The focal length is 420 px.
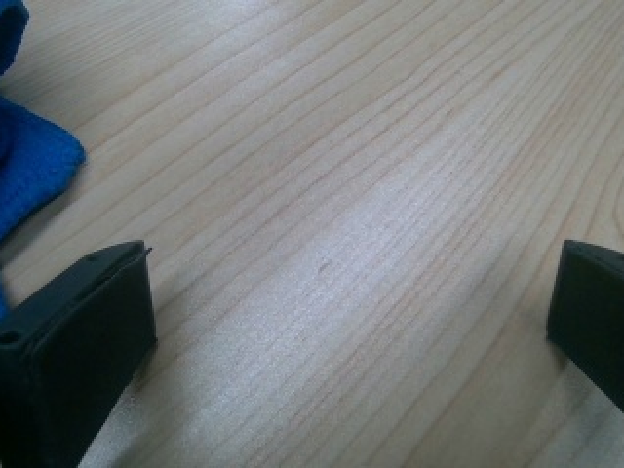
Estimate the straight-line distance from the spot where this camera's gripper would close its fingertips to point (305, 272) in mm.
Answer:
14

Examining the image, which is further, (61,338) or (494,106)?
(494,106)

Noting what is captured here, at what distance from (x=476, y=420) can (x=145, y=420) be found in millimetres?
70

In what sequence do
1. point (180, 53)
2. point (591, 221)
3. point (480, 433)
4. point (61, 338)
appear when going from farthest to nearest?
point (180, 53)
point (591, 221)
point (480, 433)
point (61, 338)

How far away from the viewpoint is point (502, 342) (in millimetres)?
96

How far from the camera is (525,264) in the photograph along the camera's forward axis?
0.344 feet

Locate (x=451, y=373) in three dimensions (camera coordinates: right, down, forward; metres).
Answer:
(0.031, 0.031, 0.093)

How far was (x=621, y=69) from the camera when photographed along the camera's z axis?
0.135 m

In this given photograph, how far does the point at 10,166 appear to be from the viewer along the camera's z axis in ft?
0.358

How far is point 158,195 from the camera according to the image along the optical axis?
0.113m

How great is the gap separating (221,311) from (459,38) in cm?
11.7

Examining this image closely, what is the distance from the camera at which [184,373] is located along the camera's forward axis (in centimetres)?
9.3

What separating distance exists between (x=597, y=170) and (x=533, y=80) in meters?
0.035

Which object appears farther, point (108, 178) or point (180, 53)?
point (180, 53)

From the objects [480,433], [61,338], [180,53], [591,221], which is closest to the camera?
[61,338]

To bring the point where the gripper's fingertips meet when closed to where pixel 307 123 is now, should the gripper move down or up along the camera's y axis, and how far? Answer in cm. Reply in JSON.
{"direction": "up", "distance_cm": 4.0}

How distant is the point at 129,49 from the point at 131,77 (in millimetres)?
13

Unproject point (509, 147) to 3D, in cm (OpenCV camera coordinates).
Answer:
(5.6, -2.5, 12.1)

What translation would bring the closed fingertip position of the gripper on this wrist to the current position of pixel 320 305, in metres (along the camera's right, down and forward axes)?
(-0.006, 0.009, -0.014)

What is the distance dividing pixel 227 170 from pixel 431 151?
0.058 meters

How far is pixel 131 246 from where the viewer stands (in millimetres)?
80

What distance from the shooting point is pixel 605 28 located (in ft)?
0.471

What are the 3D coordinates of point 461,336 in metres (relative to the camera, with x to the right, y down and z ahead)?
(0.034, 0.023, 0.097)

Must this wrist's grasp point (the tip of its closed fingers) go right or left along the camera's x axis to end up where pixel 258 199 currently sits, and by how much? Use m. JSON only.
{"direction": "left", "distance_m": 0.022}

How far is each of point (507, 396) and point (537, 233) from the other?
1.67 inches

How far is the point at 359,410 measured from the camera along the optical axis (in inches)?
3.54

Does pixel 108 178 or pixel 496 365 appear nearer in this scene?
pixel 496 365
